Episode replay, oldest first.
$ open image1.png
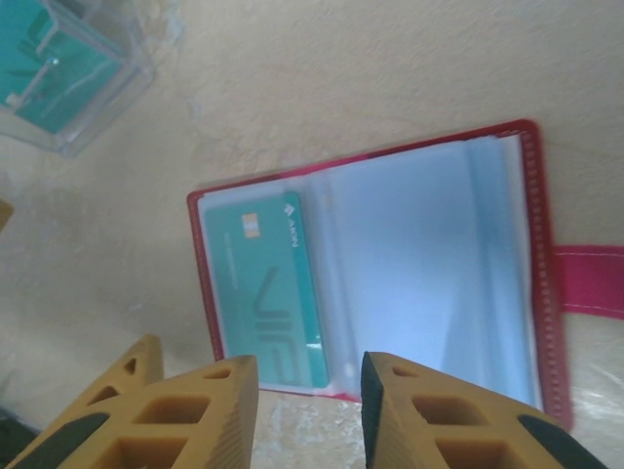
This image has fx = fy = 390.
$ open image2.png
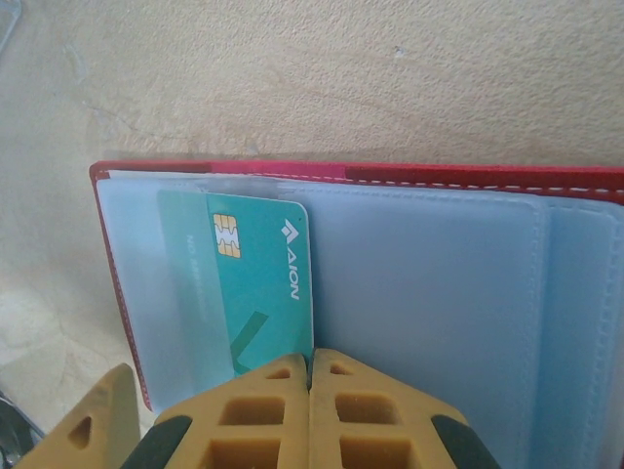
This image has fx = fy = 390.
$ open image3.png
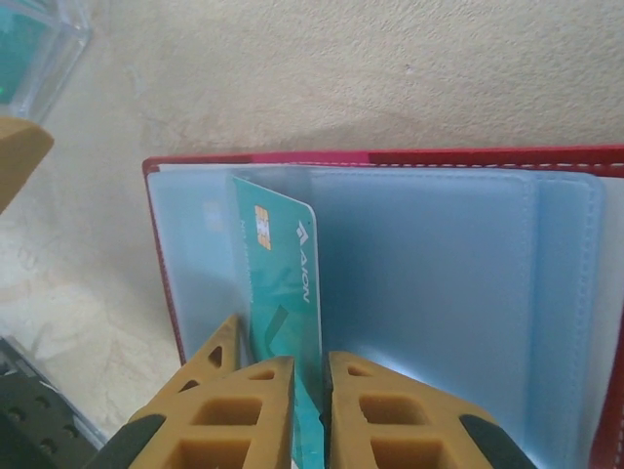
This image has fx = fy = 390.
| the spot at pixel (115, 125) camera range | 172 millimetres |
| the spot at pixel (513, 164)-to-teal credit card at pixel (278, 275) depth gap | 24 millimetres |
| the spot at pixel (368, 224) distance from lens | 98 millimetres |
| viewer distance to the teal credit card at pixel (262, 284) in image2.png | 94 millimetres |
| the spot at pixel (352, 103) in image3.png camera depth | 98 millimetres |
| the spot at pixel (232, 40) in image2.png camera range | 92 millimetres |
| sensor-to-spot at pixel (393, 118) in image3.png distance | 92 millimetres |
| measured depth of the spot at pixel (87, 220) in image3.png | 219 millimetres |
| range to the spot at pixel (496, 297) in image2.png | 67 millimetres |
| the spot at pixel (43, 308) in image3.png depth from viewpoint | 322 millimetres |
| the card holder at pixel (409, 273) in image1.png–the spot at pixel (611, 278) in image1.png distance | 61 millimetres |
